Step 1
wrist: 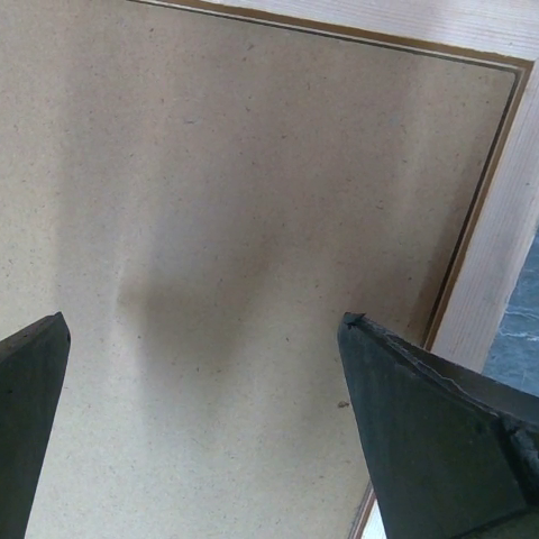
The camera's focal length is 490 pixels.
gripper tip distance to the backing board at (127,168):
6.1cm
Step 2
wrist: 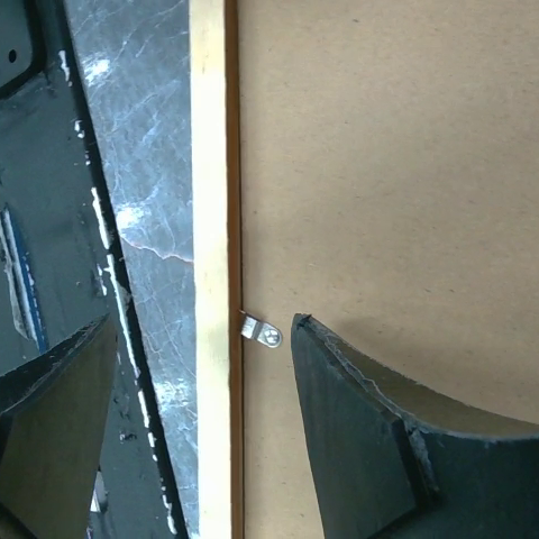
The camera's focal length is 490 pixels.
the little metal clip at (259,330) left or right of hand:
Right
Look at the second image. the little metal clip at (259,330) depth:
19.0cm
